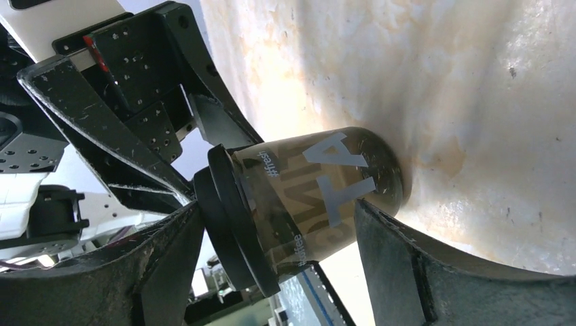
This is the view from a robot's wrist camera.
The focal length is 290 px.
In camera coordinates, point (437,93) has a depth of 13 centimeters.
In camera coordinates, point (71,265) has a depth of 7 centimeters.
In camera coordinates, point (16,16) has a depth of 15 centimeters.
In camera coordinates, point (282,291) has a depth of 81 centimeters.
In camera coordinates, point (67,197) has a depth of 45 centimeters.
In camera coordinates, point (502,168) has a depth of 11 centimeters.
